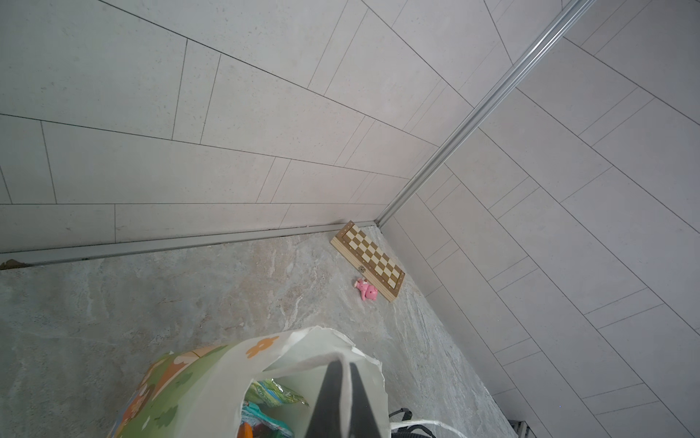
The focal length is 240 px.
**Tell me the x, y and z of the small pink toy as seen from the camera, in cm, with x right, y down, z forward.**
8.0, 14.8, 66.5

